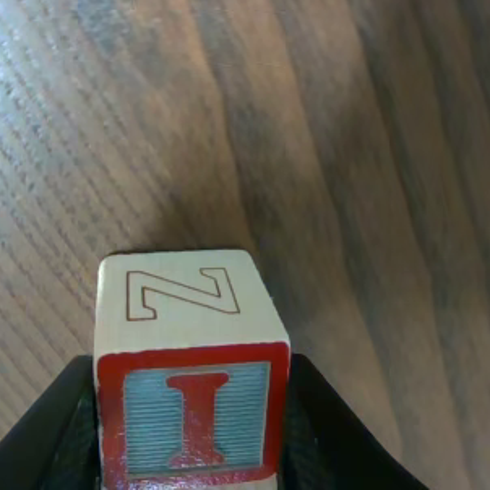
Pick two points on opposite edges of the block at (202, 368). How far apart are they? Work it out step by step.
True span ≈ 2.9 cm
Edge pixels: (94, 371), (287, 367)
Apparent span = √((287 - 94)² + (371 - 367)²) = 193 px
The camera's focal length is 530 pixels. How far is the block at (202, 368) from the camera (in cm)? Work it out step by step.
Distance = focal length · true span / apparent span = 530 · 2.9 / 193 = 8.0 cm
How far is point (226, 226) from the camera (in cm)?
10.8
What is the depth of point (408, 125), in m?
0.105
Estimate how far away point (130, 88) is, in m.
0.096
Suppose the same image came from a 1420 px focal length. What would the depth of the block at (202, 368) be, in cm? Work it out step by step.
Distance = focal length · true span / apparent span = 1420 · 2.9 / 193 = 21.3 cm
